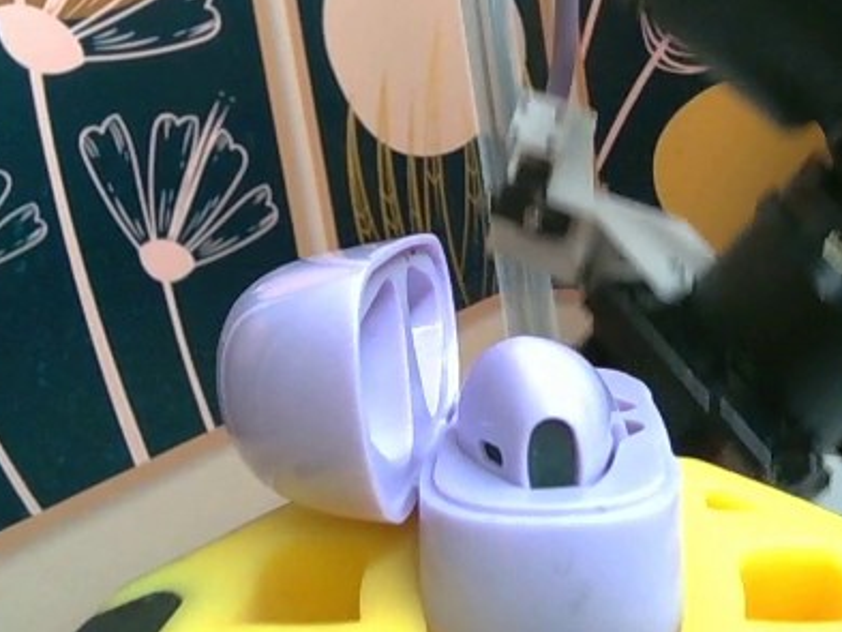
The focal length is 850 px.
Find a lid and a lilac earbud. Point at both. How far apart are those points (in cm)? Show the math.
Lid: at (339, 354), depth ≈ 6.6 cm
Lilac earbud: at (538, 423), depth ≈ 6.4 cm
Offset in the image plane ≈ 1.6 cm
Depth offset = 6.6 - 6.4 = 0.2 cm
Distance = sqrt(offset in the image plane^2 + depth offset^2) = sqrt(1.6^2 + 0.2^2) = 1.6 cm
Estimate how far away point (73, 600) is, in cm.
55.0
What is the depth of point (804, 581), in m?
0.07
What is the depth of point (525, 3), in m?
0.88
